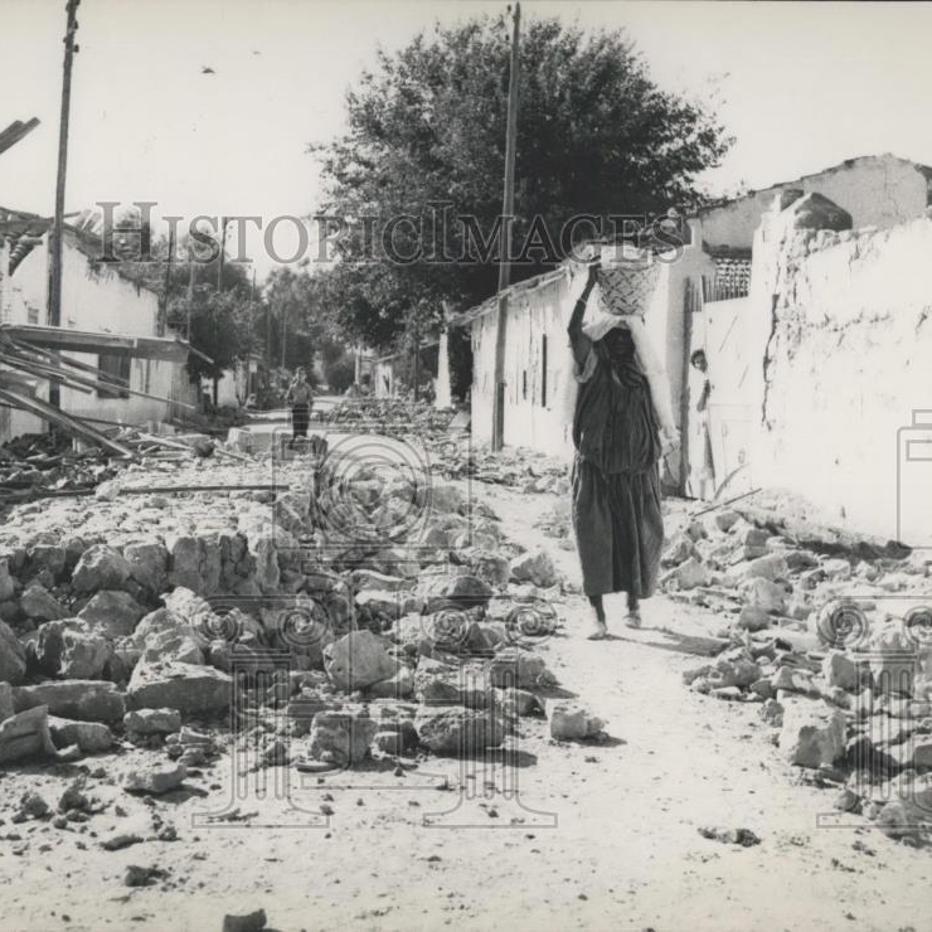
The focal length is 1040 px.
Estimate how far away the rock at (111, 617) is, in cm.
482.0
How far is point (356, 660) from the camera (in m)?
4.596
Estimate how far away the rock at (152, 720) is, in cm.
403.5
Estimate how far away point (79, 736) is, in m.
3.926
